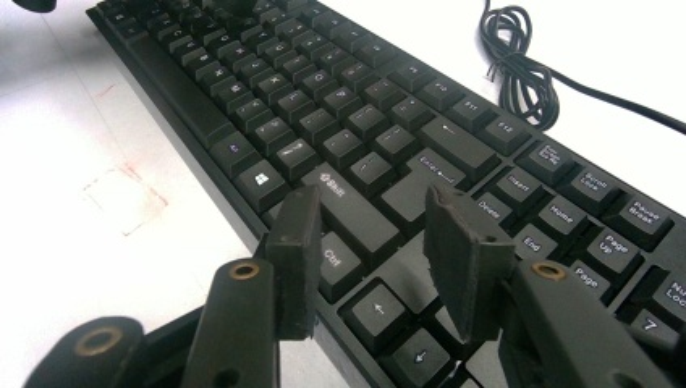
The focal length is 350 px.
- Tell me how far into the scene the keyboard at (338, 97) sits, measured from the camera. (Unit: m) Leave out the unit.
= 0.174
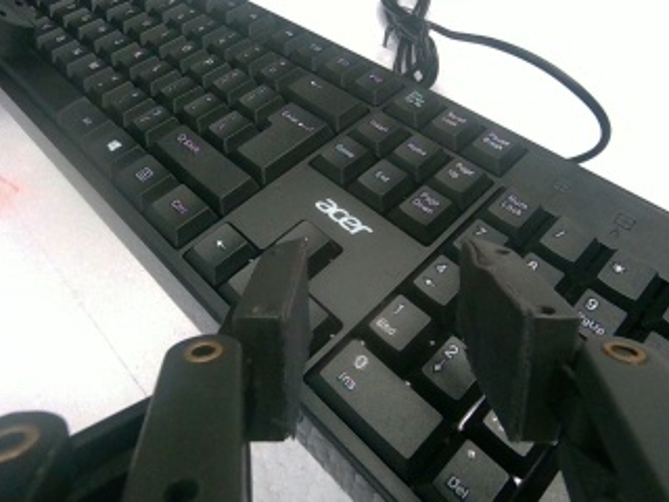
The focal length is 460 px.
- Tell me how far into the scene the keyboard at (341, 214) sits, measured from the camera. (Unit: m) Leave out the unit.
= 0.156
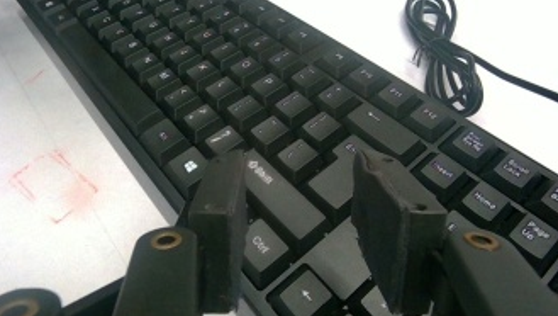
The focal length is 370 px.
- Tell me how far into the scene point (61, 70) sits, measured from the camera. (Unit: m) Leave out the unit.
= 0.231
